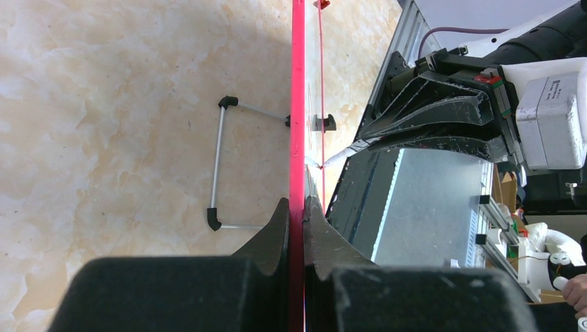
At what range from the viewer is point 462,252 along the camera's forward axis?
72.6 centimetres

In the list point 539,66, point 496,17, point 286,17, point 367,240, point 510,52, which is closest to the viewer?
point 539,66

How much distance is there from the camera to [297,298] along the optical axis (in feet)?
0.319

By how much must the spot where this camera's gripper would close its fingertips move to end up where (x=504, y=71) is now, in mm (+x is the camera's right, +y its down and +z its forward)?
(138, -83, 50)

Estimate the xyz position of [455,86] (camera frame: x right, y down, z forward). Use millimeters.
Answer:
(120, -61, 227)

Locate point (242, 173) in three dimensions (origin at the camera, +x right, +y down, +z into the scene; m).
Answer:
(-0.067, 0.010, 0.361)

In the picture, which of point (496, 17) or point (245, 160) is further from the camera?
point (496, 17)

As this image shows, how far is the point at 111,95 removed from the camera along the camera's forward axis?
28.0 cm

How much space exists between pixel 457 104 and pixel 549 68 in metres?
0.055

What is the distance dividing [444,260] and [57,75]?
728 millimetres

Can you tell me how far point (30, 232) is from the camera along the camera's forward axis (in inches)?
9.05

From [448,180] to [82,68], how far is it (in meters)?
0.747

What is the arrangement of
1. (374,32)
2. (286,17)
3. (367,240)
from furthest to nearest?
(374,32)
(367,240)
(286,17)

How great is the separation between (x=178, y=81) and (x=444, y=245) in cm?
63.6

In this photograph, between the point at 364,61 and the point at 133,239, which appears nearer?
the point at 133,239

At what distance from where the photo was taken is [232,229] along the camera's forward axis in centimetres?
34.3

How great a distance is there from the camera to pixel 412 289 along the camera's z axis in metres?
0.032

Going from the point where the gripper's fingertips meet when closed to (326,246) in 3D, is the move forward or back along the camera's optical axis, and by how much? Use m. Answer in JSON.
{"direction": "back", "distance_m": 0.064}

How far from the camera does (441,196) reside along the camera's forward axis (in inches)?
27.44

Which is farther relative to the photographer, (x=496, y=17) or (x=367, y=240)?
(x=496, y=17)

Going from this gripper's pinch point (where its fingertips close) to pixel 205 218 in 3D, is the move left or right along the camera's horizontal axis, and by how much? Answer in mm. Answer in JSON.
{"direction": "left", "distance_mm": 100}

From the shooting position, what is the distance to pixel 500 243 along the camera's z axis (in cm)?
87.1

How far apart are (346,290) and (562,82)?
0.637 ft

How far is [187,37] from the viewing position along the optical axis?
338mm

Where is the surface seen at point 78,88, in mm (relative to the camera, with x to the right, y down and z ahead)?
(-196, -69, 264)

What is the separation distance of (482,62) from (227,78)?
0.881 ft

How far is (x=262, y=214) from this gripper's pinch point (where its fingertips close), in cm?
23.0
